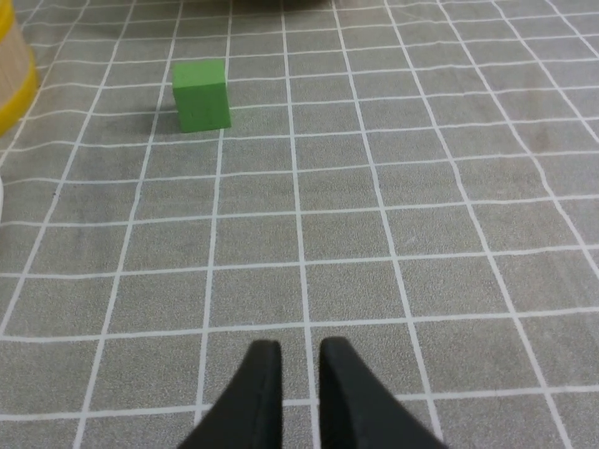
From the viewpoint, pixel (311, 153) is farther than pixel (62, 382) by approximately 11.3 centimetres.
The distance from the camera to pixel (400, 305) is 26.0 centimetres.
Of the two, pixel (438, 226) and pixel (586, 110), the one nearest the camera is pixel (438, 226).
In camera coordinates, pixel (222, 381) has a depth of 23.3 centimetres.
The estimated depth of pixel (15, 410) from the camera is 22.4 centimetres.
